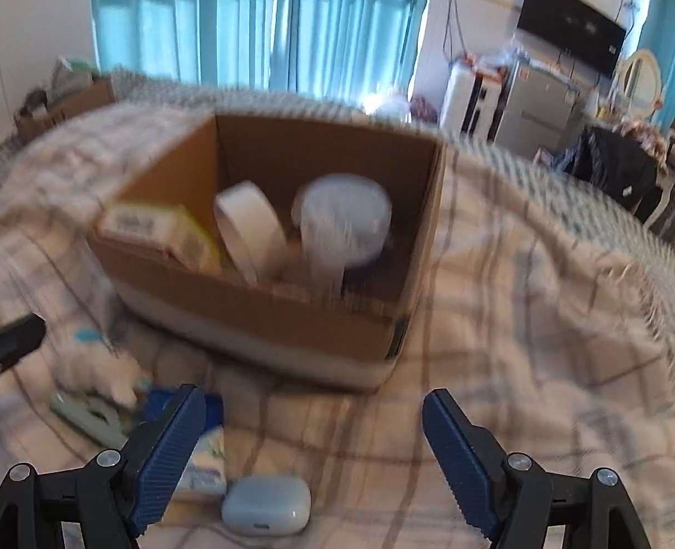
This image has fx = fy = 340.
the surface at x=290, y=17/the surface at x=258, y=371 farther from lens = the surface at x=290, y=17
the surface at x=154, y=136 range from camera = 0.433 metres
camera range to the cardboard box at x=271, y=315 = 0.172 metres
range the surface at x=489, y=498 to the cardboard box at x=271, y=315 = 0.135 metres
dist the surface at x=258, y=371 to the surface at x=61, y=407 = 0.151 metres
distance from camera to the surface at x=61, y=407 = 0.166 metres
the surface at x=345, y=224 distance from lens = 0.218 metres
the surface at x=489, y=498 depth (from camera) = 0.059 metres
